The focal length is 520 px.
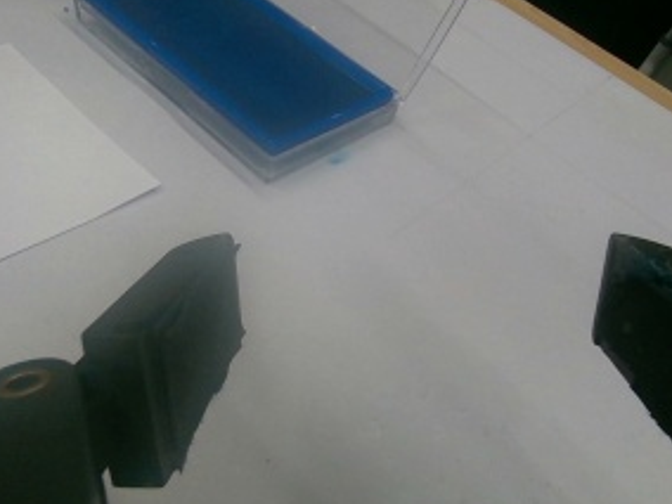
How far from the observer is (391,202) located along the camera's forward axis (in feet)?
0.738

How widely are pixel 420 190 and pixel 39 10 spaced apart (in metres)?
0.201

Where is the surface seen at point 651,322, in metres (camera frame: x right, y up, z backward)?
(0.049, -0.011, -0.075)

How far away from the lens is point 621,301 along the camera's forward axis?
8.3 centimetres

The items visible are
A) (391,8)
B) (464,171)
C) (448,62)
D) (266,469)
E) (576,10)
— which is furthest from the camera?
(576,10)

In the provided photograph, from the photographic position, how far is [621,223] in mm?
255

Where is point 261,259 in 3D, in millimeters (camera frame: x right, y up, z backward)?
(-27, -3, -190)

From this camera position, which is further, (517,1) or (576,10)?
(576,10)

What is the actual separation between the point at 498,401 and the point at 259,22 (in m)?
0.218

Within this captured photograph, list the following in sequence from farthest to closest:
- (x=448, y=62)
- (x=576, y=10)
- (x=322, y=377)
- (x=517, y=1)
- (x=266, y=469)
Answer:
(x=576, y=10) → (x=517, y=1) → (x=448, y=62) → (x=322, y=377) → (x=266, y=469)

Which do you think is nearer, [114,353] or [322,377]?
[114,353]

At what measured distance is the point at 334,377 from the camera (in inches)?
6.52

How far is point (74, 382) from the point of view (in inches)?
2.58

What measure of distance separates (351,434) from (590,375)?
0.098 metres

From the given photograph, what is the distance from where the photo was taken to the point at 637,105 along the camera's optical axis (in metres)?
0.351

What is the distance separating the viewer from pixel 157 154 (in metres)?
0.212

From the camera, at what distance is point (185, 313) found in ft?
0.244

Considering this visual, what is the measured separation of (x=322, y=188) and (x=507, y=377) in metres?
0.106

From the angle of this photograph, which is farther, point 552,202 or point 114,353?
point 552,202

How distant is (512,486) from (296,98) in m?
0.178

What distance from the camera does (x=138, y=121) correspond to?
0.221 meters

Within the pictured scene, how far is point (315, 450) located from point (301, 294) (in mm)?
55

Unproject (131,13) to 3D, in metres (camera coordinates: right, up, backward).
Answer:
(-0.095, 0.112, -0.247)
